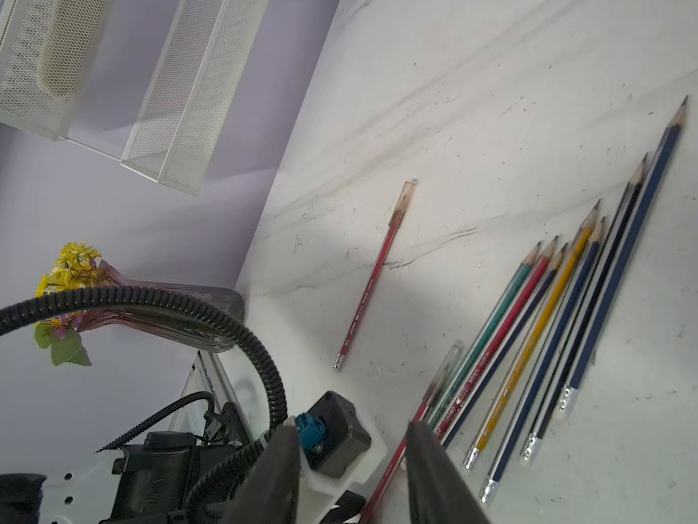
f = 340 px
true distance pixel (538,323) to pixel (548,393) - 3.9 cm
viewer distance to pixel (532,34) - 28.2 cm
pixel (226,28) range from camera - 44.5 cm
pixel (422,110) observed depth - 36.5 cm
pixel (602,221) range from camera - 20.7 cm
